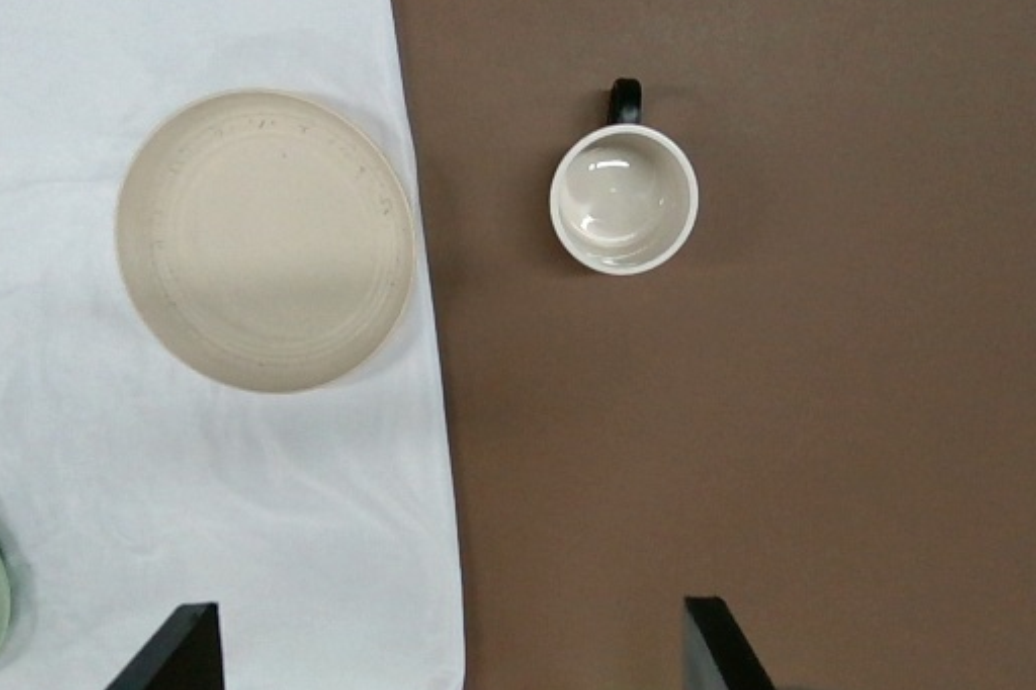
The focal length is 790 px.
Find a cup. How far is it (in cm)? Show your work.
Position in the image: (624, 193)
Edges: (581, 260), (667, 137)
Size in pixels = √((667 − 581)² + (260 − 137)²) = 150 px
True size ≈ 10.7 cm
Depth = focal length × true size / size in pixels = 790 × 10.7 / 150 = 56.4 cm
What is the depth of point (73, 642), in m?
0.688
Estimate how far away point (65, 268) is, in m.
0.612
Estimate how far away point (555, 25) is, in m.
0.561
